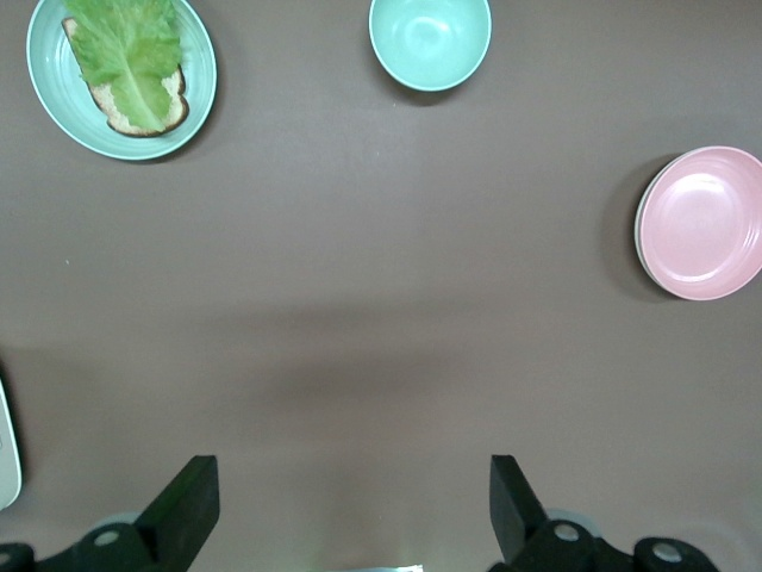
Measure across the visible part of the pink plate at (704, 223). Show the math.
Physical size ≈ 19.8 cm
Opposite edges: (697, 149), (697, 300)
Size in the image = 300 − 149 = 151 px
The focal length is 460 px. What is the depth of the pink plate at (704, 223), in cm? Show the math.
Distance = focal length × physical size / size in the image = 460 × 19.8 / 151 = 60.3 cm
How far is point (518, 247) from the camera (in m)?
0.61
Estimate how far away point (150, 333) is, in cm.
59.2
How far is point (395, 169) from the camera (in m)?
0.58
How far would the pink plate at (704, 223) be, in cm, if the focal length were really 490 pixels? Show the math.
Distance = focal length × physical size / size in the image = 490 × 19.8 / 151 = 64.3 cm
